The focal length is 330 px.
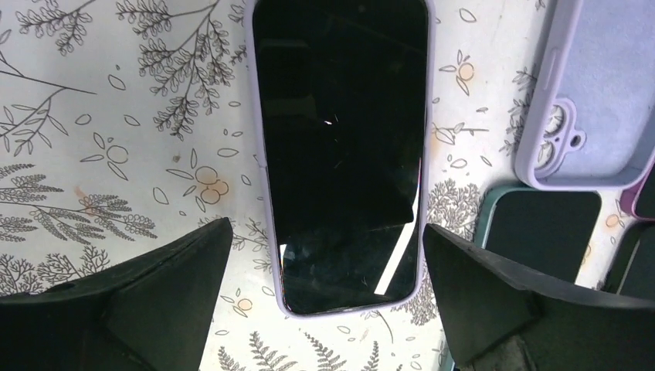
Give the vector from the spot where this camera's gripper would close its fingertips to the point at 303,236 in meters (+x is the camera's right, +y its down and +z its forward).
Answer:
(-0.010, 0.003, 0.003)

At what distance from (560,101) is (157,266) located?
18.9 cm

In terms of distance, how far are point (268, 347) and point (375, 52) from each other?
0.16 metres

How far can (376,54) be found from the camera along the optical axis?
0.13 meters

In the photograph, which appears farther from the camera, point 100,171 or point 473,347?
point 100,171

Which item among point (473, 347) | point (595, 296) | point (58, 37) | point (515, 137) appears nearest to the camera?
point (595, 296)

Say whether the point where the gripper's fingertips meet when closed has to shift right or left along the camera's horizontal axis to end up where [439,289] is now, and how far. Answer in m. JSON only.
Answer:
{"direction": "right", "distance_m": 0.045}

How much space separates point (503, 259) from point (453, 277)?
0.063ft

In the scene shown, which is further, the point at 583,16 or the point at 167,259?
the point at 583,16

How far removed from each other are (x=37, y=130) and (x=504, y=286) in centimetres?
17.3

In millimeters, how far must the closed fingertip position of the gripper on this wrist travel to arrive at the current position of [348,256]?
21

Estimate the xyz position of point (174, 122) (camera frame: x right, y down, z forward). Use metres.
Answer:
(-0.065, -0.028, 0.139)

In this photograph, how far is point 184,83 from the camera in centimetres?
13.4

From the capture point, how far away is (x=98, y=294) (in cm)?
6.9

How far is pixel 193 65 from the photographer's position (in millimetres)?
133

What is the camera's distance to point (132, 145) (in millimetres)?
139

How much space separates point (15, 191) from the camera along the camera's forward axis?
0.449 ft

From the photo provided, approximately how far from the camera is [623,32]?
0.16 metres

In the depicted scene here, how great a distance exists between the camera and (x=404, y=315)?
0.636 feet

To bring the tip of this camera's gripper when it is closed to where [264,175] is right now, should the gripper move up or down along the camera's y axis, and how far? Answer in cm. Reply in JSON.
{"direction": "up", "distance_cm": 2.5}

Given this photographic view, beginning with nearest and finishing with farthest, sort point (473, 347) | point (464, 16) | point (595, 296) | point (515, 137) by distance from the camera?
1. point (595, 296)
2. point (473, 347)
3. point (464, 16)
4. point (515, 137)

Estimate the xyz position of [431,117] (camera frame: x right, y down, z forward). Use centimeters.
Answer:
(4.8, -3.4, 15.6)

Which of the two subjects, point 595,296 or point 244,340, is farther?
point 244,340

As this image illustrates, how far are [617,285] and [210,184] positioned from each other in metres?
0.25

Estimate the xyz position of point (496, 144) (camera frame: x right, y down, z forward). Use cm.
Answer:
(8.4, -2.3, 16.7)

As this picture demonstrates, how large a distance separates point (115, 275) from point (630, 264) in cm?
26.7

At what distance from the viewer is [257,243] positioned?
16.3 centimetres
